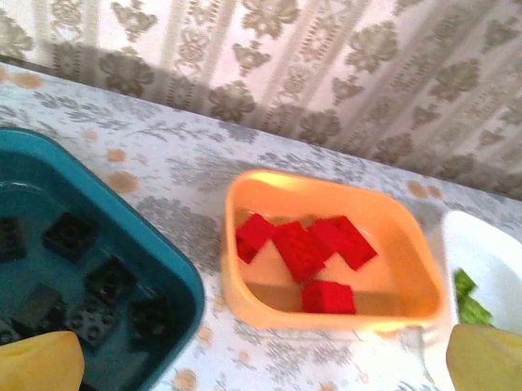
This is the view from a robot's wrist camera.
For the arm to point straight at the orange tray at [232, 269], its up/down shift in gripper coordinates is 4.3 in down.
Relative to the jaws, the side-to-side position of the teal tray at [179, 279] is 2.7 in to the left.
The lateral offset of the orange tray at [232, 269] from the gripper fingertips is 0.9 in to the left.
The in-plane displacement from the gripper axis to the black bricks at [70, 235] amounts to 6.6 in to the left and 3.4 in down.
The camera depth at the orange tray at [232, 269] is 12.3 in.
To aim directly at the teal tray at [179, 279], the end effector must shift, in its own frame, down.
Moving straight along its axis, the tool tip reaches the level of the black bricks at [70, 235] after 8.3 in.
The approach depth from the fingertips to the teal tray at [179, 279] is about 7.3 in.
